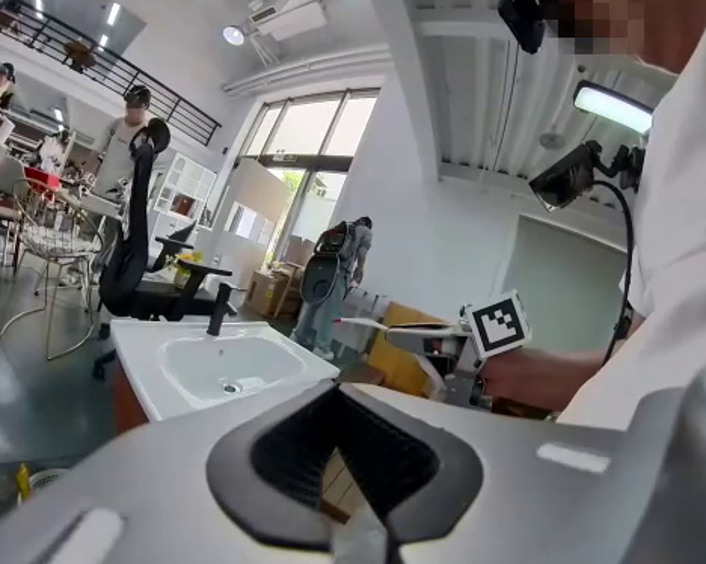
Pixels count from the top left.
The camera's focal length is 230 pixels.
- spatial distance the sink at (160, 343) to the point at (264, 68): 7.09 meters
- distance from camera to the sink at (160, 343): 0.48 meters
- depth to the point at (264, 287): 2.76 meters
